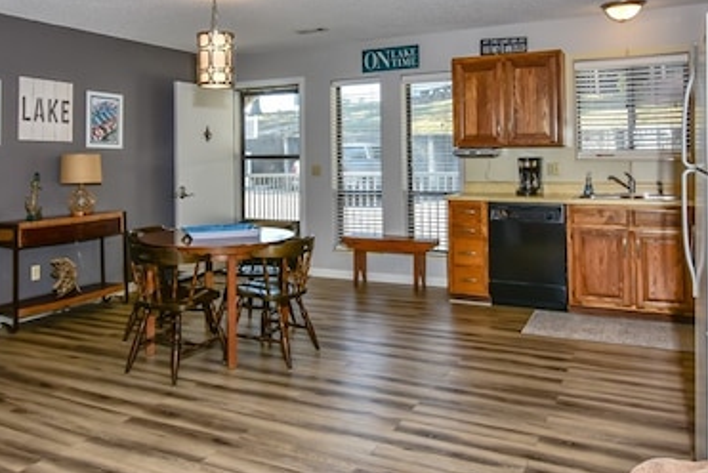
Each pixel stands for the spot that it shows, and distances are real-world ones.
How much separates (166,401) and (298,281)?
1.11 metres

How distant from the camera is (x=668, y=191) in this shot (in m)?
5.23

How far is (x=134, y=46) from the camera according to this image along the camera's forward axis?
5.72 m

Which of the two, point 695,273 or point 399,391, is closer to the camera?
point 695,273

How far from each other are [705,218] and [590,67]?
146 inches

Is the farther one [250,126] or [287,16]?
[250,126]

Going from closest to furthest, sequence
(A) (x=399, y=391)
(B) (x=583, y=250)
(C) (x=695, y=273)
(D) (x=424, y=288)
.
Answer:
(C) (x=695, y=273), (A) (x=399, y=391), (B) (x=583, y=250), (D) (x=424, y=288)

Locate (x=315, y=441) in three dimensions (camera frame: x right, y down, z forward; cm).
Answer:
(-18, 90, 285)

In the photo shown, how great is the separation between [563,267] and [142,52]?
436 centimetres

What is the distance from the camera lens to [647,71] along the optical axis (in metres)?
5.23

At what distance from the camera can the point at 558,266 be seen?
514 centimetres

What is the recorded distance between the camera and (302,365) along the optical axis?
3852mm

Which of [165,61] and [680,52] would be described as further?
[165,61]

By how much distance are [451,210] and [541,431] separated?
2722 mm

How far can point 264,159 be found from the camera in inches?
271

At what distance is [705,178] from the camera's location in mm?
2071

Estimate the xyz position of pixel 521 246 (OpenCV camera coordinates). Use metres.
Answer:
(1.37, 0.07, 5.22)

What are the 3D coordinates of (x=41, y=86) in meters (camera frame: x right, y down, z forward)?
(-2.60, -1.24, 4.84)

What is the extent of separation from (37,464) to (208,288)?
153cm

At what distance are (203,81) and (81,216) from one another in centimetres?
199

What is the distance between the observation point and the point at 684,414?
3.19 metres

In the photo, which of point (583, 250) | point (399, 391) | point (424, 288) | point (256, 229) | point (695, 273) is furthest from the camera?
point (424, 288)

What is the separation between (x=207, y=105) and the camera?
6.26 m
